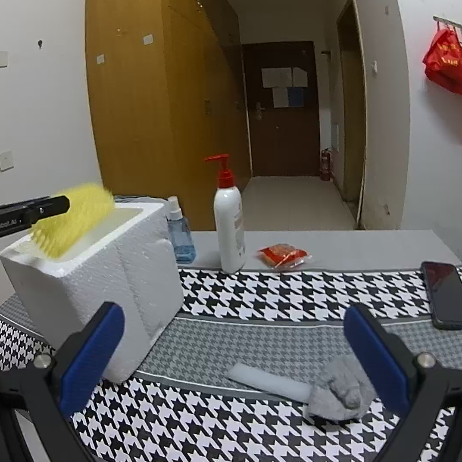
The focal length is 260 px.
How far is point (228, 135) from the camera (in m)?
2.64
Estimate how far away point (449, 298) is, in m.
0.29
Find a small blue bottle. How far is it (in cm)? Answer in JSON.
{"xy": [179, 227], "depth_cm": 48.1}
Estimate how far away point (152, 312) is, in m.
0.31
